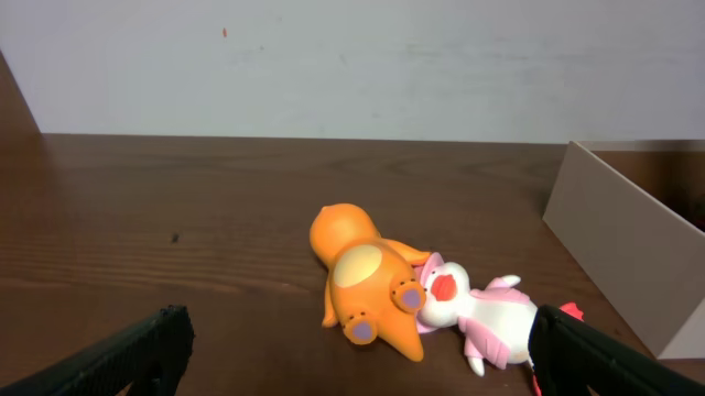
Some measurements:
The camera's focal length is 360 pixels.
Counting only the direction the gripper points, the orange toy located at (x=376, y=295) is ahead of the jaw tips by 12.0 centimeters.
Relative to the end effector, the white duck toy located at (x=492, y=312) falls on the right.
Compared with the fingertips, the orange toy located at (x=376, y=295) sits off to the side by 1.4 centimeters right.
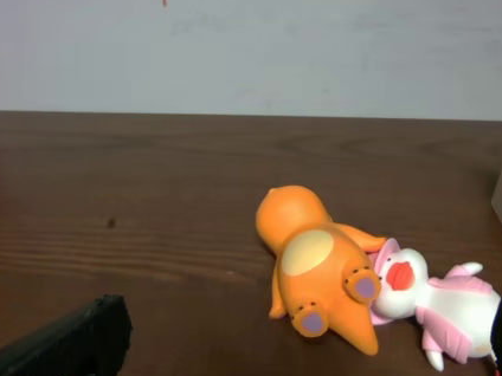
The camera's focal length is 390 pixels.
Counting only the direction the gripper points, the white duck toy located at (x=452, y=303) is ahead of the jaw tips by 12.4 centimeters.
Relative to the end effector, the white duck toy located at (x=452, y=303) falls on the right.
Compared with the fingertips, the orange toy located at (x=327, y=284) sits off to the side by 1.4 centimeters right.
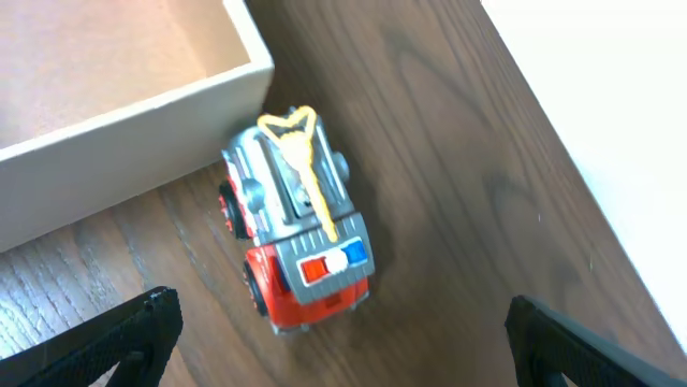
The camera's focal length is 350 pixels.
Counting only the direction the gripper points, the toy is ahead of the jaw tips by 5.8 centimeters.
Relative to the end effector, the toy falls on the left.
Compared with the fingertips, the yellow wind-up key sits off to the side by 1.9 centimeters left.
